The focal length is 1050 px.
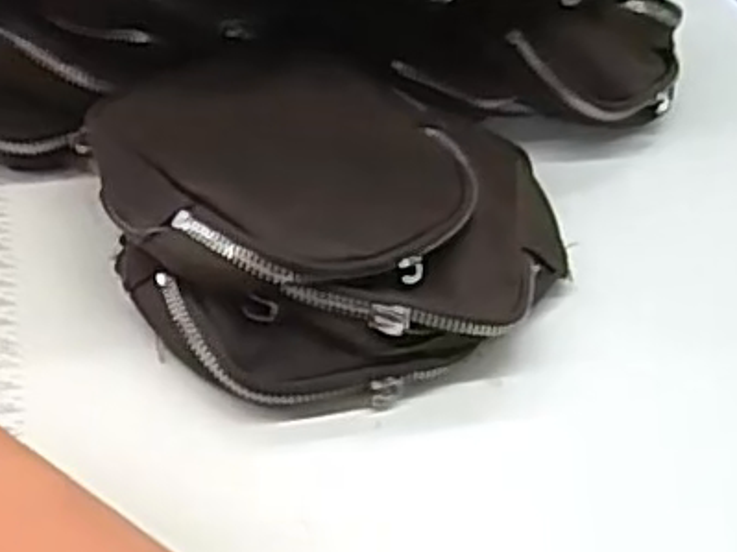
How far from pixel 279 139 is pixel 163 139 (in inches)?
1.70

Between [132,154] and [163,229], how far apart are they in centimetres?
4.1

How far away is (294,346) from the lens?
0.350 meters

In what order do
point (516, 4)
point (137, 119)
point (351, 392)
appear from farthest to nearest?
point (516, 4) > point (137, 119) > point (351, 392)

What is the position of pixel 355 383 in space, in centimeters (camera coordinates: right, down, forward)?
(-0.4, 3.6, 34.9)

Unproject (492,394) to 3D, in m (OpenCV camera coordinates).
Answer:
(0.043, 0.041, 0.366)

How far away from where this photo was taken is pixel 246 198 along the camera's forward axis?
0.366 m

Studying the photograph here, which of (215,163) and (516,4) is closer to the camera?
(215,163)

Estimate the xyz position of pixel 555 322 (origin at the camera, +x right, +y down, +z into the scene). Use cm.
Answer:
(7.1, 1.8, 40.0)

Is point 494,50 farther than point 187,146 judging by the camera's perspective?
Yes

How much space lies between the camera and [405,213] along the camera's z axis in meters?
0.378

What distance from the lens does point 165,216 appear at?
1.171 ft

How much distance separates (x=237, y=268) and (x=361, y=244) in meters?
0.044

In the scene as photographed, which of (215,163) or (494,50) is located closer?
(215,163)

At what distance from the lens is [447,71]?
481mm

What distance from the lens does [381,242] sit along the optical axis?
366mm

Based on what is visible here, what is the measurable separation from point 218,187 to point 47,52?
0.098 meters

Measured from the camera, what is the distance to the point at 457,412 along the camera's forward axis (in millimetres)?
358

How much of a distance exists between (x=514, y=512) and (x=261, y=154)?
0.513 ft

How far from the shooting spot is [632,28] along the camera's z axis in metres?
0.495

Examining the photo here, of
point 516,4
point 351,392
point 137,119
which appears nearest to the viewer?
point 351,392

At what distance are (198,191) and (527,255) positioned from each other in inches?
5.01

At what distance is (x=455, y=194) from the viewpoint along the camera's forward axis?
1.287 ft
